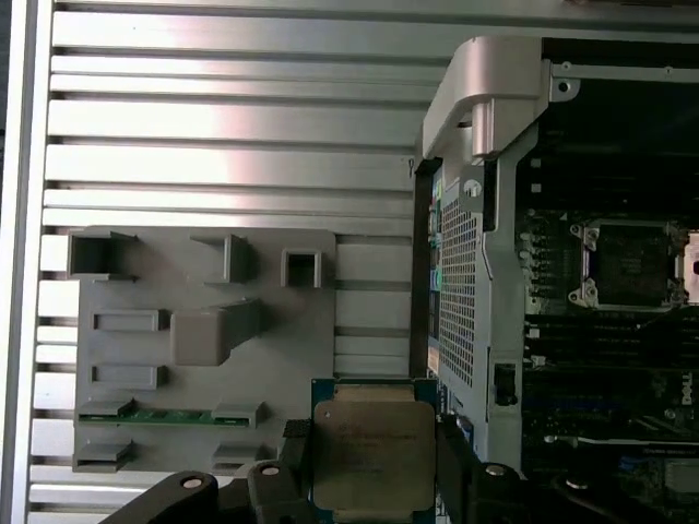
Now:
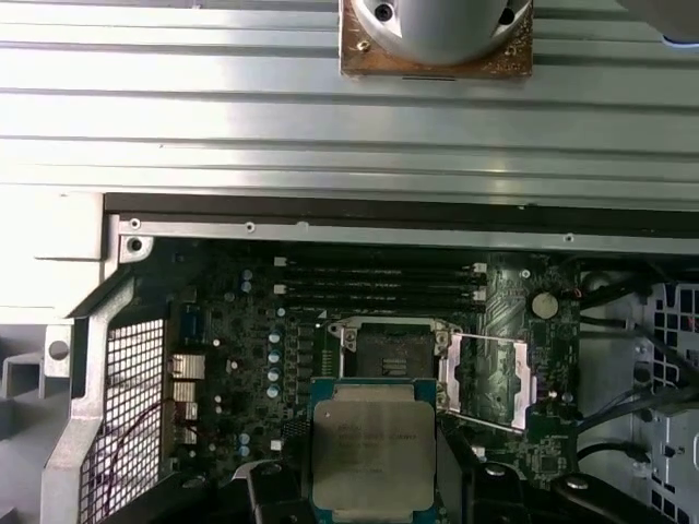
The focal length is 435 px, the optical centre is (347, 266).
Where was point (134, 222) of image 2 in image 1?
[566, 65]
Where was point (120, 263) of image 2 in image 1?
[550, 102]
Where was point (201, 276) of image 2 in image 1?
hidden
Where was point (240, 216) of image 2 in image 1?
[661, 61]
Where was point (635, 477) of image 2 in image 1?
out of view
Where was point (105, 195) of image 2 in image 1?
[543, 40]
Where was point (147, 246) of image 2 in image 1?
[575, 87]
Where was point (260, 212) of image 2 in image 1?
[679, 57]
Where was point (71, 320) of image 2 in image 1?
[481, 162]
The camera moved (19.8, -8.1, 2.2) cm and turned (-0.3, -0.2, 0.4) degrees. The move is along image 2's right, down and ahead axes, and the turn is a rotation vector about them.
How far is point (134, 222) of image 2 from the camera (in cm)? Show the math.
Same point in image 1: (566, 65)
Lens distortion: small
Without the rotation = (566, 65) rotated by (0.3, 0.2, -0.4) degrees = (567, 60)
Parallax in x = 567 - 134 = 433 px
Pixels from centre = 567 - 347 = 220 px
Depth = (focal length · move right - pixels from centre · move ahead) / parallax = (435 · 19.8 - 220 · 2.2) / 433 = (8613 - 484) / 433 = 8129 / 433 = 18.8 cm
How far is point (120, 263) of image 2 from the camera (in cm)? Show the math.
Same point in image 1: (550, 102)
Lens distortion: small
Without the rotation = (550, 102) rotated by (0.3, 0.2, -0.4) degrees = (551, 98)
Parallax in x = 551 - 120 = 431 px
Pixels from centre = 551 - 347 = 204 px
Depth = (focal length · move right - pixels from centre · move ahead) / parallax = (435 · 19.8 - 204 · 2.2) / 431 = (8613 - 448.8) / 431 = 8164.2 / 431 = 18.9 cm
